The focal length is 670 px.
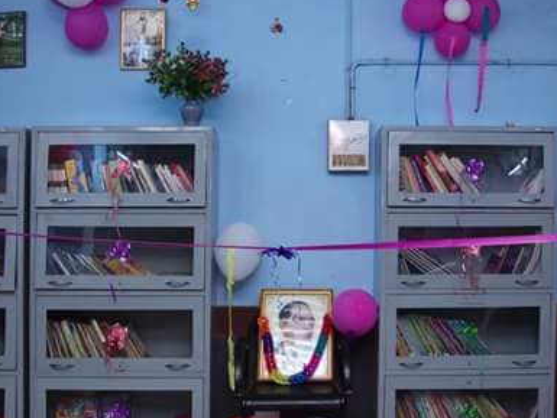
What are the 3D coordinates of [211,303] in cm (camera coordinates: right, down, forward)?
(-36, 51, 369)

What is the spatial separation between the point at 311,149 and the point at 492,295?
1248 mm

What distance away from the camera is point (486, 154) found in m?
3.59

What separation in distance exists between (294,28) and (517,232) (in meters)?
1.66

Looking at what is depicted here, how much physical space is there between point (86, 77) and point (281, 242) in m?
1.44

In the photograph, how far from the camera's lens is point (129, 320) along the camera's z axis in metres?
3.57

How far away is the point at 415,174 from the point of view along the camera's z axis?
3.54 m

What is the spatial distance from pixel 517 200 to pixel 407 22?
1162 mm

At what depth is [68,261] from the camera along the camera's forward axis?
11.5 feet

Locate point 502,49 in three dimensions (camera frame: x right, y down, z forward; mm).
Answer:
(1288, -915, 3850)

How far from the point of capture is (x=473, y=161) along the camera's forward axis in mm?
3574

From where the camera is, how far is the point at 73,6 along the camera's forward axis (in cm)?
364

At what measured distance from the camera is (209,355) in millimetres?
3422

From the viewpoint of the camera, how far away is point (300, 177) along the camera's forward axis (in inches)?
149

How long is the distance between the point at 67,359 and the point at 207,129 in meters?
1.37

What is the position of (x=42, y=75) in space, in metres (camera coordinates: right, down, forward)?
(-1.33, -0.75, 3.79)

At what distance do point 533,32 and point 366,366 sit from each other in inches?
83.9

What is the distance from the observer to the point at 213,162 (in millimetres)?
3502
